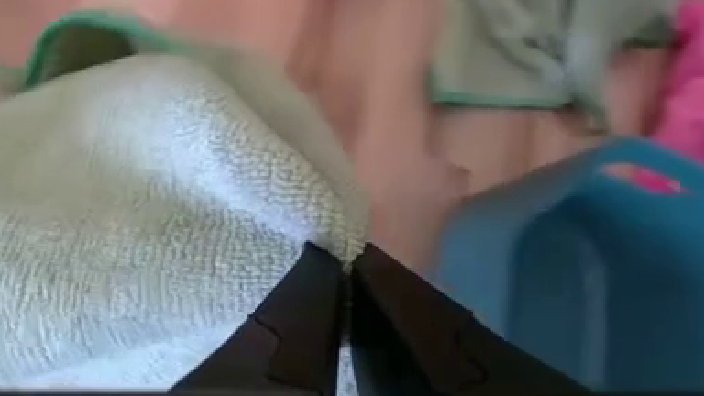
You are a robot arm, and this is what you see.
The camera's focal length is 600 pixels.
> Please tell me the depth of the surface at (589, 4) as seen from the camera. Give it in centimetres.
42 centimetres from the camera.
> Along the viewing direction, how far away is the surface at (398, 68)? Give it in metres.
Depth: 0.39 metres.
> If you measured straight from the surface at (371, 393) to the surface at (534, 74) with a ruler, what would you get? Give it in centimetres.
Roughly 40 centimetres in a straight line.
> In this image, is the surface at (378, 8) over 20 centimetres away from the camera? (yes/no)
yes
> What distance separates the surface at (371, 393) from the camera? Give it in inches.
Close to 3 inches.
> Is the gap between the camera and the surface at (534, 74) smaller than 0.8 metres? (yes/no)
yes
